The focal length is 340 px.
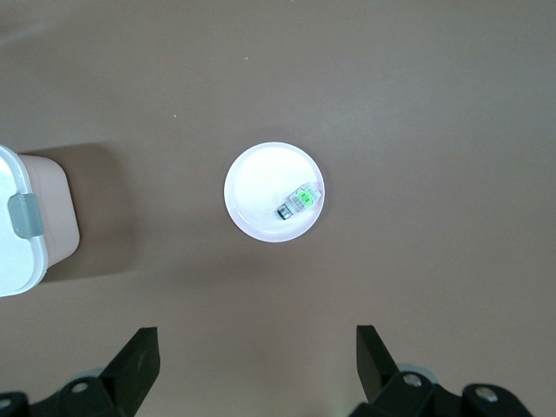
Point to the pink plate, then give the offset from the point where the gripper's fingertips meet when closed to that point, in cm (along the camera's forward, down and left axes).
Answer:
(251,186), offset (45.9, -10.3, 4.2)

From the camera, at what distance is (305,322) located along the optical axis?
66.8 cm

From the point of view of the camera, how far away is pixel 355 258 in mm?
646

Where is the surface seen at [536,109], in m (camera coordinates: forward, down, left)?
(0.596, -0.179, -0.458)

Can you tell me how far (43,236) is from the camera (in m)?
0.52

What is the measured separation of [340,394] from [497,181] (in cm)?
52.1

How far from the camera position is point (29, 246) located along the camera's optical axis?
1.636 ft

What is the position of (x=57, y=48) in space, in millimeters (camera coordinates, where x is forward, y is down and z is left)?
(604, -293, 404)

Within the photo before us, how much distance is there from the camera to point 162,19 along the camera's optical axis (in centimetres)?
59.2

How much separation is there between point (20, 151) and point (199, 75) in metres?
0.37

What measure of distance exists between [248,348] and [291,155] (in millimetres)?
397

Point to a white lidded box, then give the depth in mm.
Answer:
(17, 252), 501 mm

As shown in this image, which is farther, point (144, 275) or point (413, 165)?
point (144, 275)

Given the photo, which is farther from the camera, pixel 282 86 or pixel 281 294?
pixel 281 294

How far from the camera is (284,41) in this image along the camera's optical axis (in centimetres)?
59.2

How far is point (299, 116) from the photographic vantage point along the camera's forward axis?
611 millimetres

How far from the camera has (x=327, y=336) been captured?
67.1 cm

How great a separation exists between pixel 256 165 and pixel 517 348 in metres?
0.63

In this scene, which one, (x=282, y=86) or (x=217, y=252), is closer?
(x=282, y=86)
